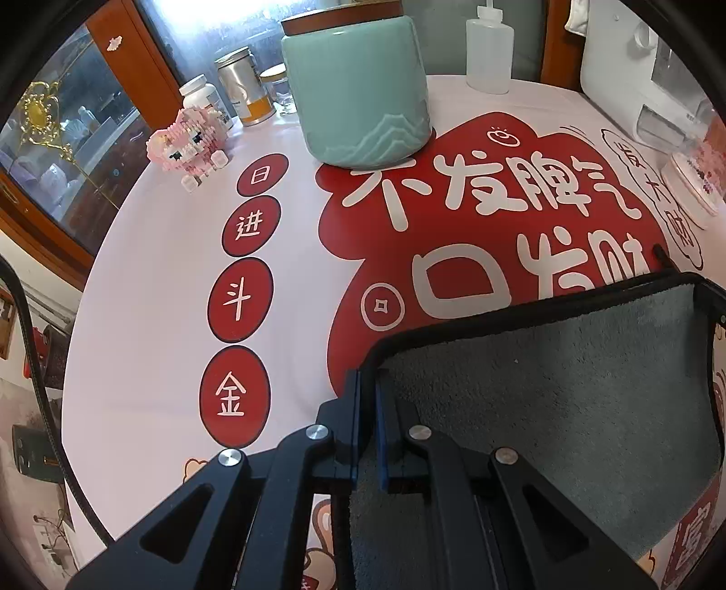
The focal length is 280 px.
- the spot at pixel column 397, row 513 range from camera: 0.100 m
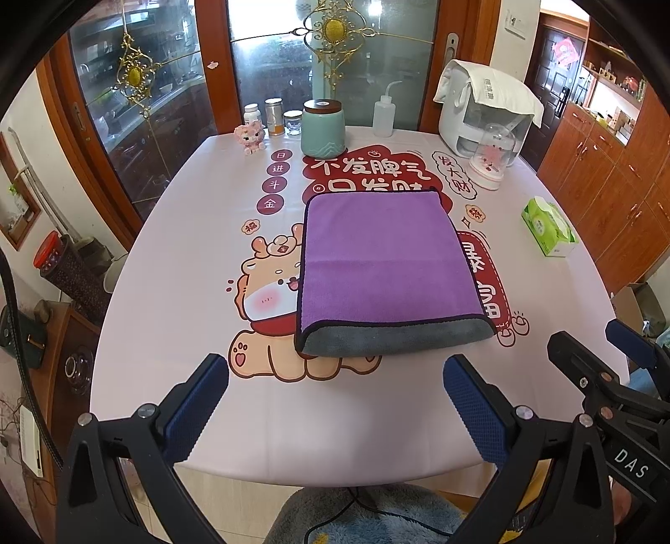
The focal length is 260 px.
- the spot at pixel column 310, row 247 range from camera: 0.423 m
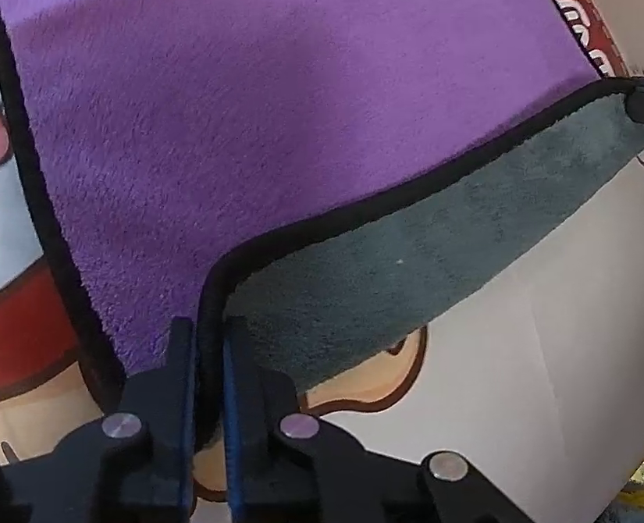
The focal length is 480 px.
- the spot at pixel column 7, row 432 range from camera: 0.121 m
